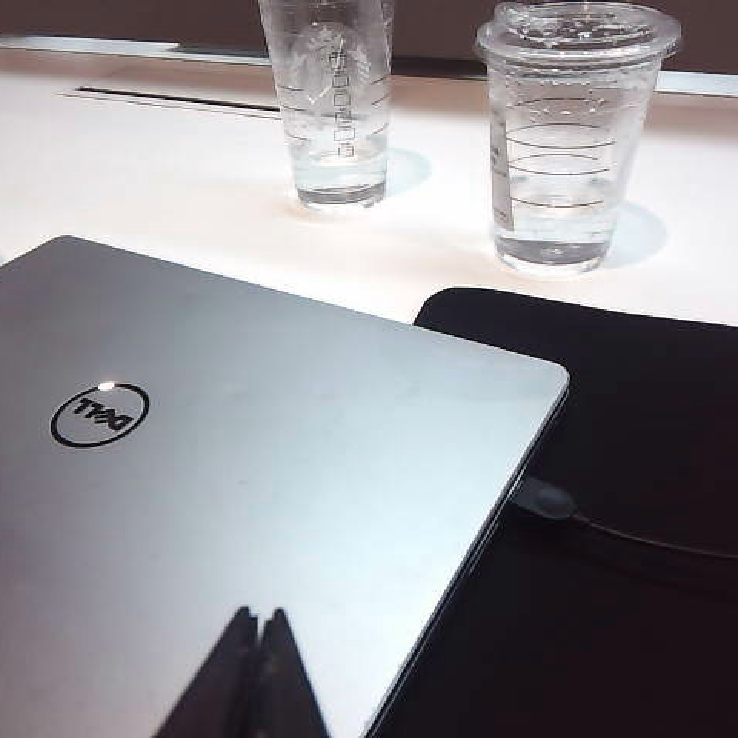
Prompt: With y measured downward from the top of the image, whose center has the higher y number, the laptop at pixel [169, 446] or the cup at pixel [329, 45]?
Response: the laptop

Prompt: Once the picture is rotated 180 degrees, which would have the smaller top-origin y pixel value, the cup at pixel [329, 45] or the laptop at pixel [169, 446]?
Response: the laptop

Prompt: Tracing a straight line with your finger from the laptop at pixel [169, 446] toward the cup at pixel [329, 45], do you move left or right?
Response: right

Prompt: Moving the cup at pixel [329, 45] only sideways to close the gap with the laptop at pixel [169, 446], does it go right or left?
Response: left

